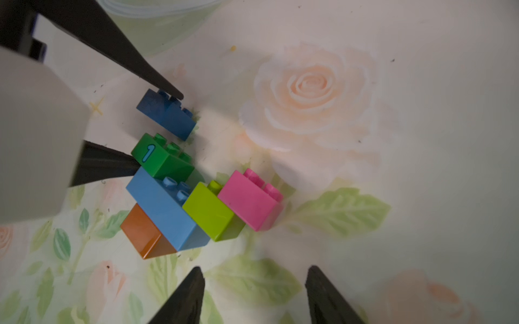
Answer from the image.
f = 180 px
If the orange brick @ (x=152, y=245) tows the pink brick @ (x=255, y=203) behind it, which way is the pair heading in the image, right or left?
=> left
If the green brick @ (x=161, y=159) and the pink brick @ (x=255, y=203) got mixed up and traded places, where would the pink brick @ (x=255, y=203) sit relative to the green brick @ (x=161, y=159) afterward, right or left?
=> left
Does a band rising from the image's bottom edge touch the orange brick @ (x=152, y=245) before it touches the green brick @ (x=161, y=159)?
=> yes
